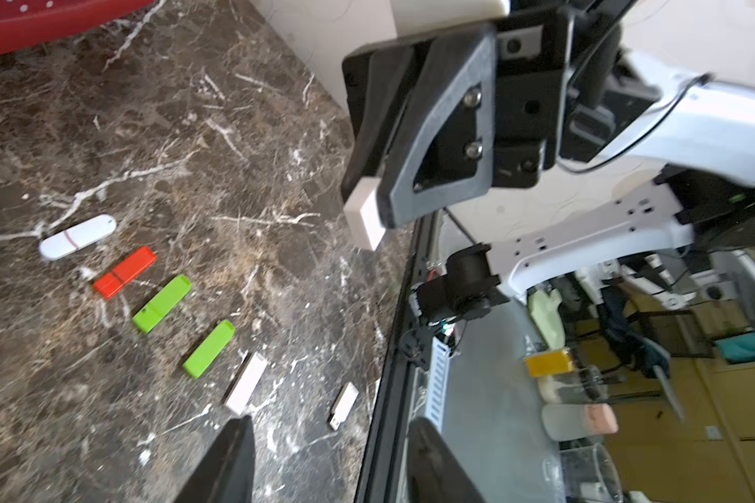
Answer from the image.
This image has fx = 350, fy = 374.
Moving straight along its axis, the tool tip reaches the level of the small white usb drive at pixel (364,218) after 4.1 cm.
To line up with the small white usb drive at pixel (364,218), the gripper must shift right.
